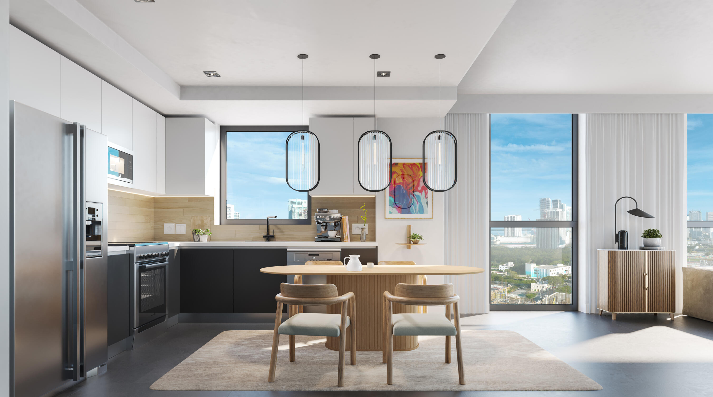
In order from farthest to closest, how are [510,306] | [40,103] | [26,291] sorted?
[510,306]
[40,103]
[26,291]

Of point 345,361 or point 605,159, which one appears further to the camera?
point 605,159

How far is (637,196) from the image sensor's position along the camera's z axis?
5508 millimetres

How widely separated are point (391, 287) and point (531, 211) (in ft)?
9.59

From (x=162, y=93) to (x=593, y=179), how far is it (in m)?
5.01

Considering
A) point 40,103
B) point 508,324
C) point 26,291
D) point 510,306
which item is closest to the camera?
point 26,291

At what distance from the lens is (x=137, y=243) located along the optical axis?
3918 mm

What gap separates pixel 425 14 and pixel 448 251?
3.23 meters

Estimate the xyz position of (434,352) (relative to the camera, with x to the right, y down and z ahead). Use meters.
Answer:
(0.63, 1.24, 3.59)

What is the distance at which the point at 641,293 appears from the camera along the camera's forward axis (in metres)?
5.09

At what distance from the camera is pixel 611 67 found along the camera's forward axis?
4.43 meters

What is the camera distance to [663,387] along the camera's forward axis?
2.91 meters

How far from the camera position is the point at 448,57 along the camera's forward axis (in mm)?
3705

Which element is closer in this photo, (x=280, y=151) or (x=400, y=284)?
(x=400, y=284)

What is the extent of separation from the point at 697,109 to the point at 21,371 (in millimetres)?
6981

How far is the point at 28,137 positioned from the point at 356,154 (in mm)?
3184

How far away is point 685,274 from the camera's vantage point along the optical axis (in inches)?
207

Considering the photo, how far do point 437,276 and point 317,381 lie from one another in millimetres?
2563

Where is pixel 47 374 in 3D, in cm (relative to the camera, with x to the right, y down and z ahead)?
(-182, 103, 261)

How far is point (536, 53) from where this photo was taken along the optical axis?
4047mm

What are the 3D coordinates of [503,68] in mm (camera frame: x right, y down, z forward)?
(1485, -1305, 4469)

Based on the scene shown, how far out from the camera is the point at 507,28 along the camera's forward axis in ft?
11.5

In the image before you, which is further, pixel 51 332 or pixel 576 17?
pixel 576 17
